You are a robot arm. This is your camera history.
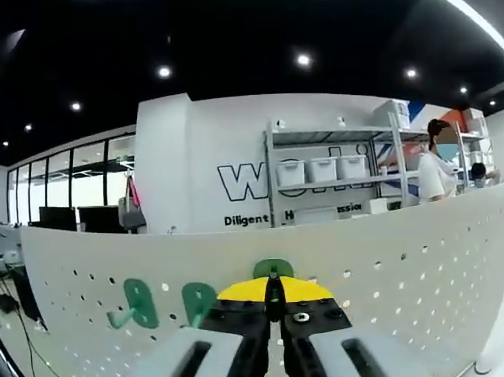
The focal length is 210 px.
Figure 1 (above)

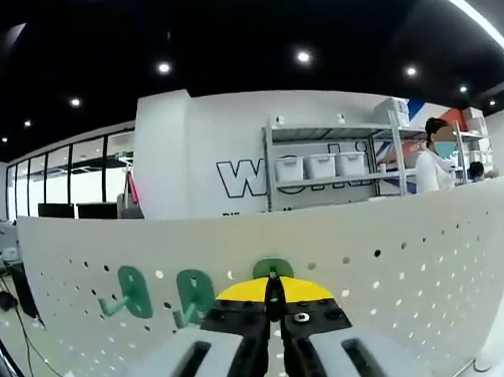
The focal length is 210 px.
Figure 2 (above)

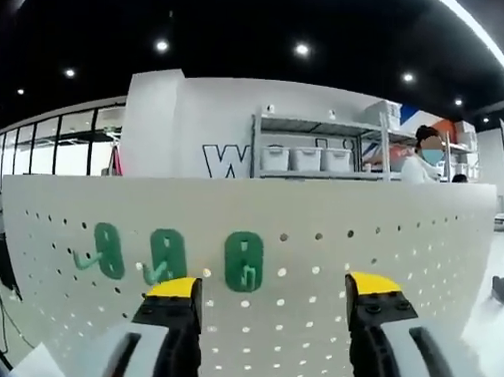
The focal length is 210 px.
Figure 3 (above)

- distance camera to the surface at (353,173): 2.1 metres
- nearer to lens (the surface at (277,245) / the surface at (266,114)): The surface at (277,245)
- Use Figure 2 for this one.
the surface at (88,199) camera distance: 3.0 metres
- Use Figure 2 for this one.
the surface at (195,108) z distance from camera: 2.7 metres
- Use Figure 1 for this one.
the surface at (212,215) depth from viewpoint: 2.6 metres
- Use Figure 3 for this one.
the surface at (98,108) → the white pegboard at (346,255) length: 4.2 metres
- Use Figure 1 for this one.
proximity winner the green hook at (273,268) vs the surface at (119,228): The green hook at (273,268)
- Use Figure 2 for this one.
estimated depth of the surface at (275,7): 1.6 metres
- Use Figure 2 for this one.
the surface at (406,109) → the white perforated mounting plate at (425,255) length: 3.0 metres
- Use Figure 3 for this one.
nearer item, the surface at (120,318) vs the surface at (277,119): The surface at (120,318)
